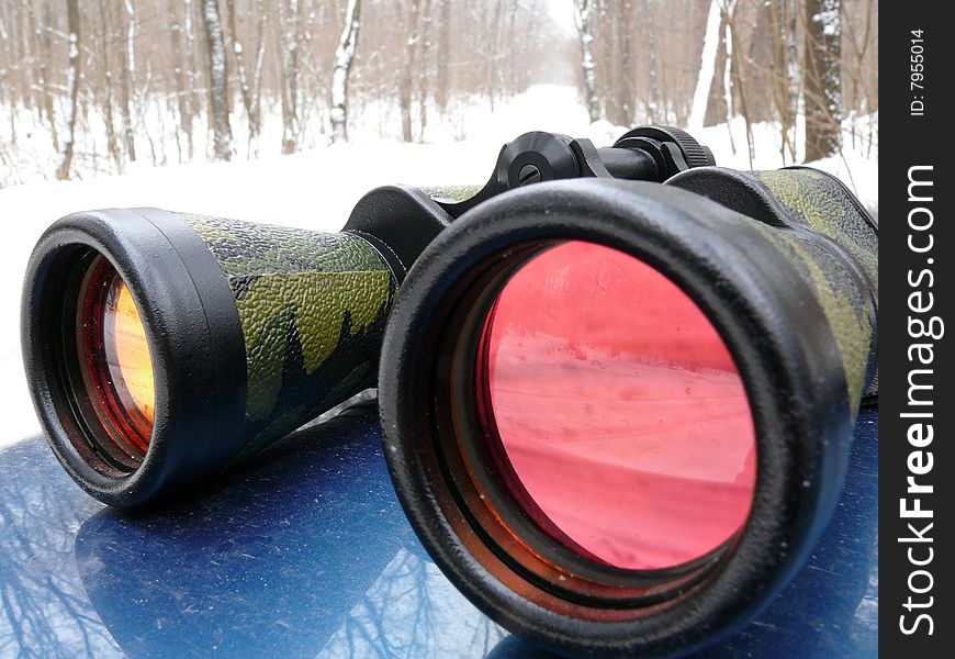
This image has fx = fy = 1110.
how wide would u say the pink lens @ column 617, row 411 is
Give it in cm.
4.8 cm
